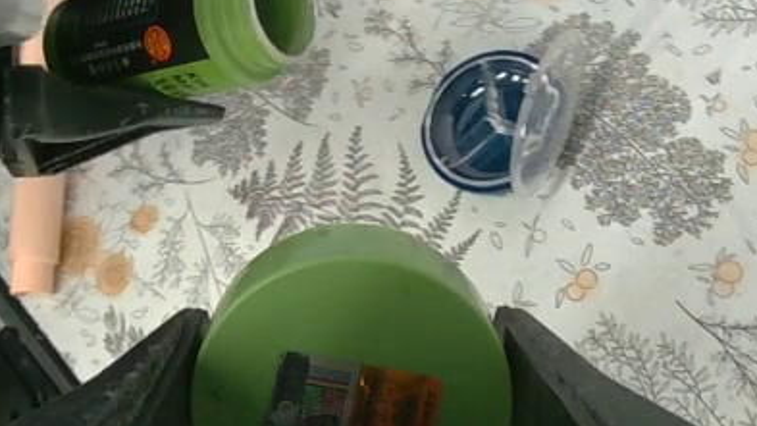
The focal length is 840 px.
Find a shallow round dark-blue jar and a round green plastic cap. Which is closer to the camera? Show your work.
Shallow round dark-blue jar: at (476, 130), depth ≈ 41.4 cm
Round green plastic cap: at (351, 332), depth ≈ 11.8 cm
Depths: 11.8 < 41.4
Closer: round green plastic cap
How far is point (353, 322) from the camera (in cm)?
11.8
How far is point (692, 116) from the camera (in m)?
0.382
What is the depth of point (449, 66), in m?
0.448
